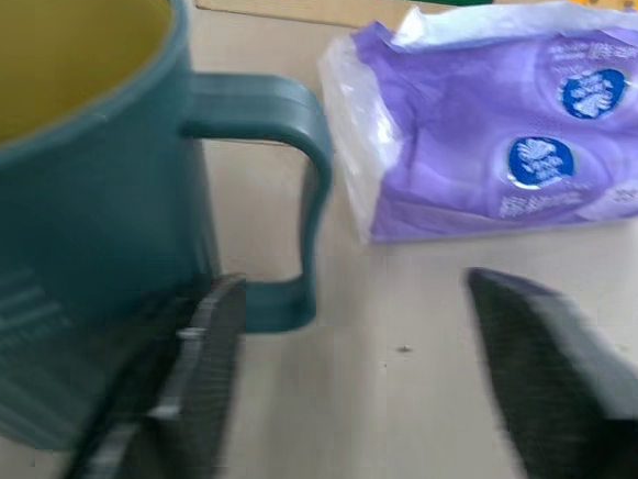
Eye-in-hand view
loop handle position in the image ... (282,184)
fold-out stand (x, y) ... not found
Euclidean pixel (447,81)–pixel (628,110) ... 63 mm
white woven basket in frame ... N
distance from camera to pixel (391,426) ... 117 mm
